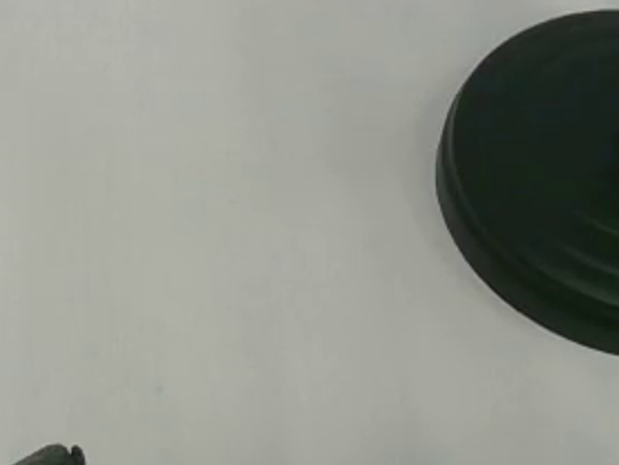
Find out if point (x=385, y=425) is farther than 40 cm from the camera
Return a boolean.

false

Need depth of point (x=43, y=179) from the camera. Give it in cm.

26.8 cm

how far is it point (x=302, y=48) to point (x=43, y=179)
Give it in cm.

8.6 cm

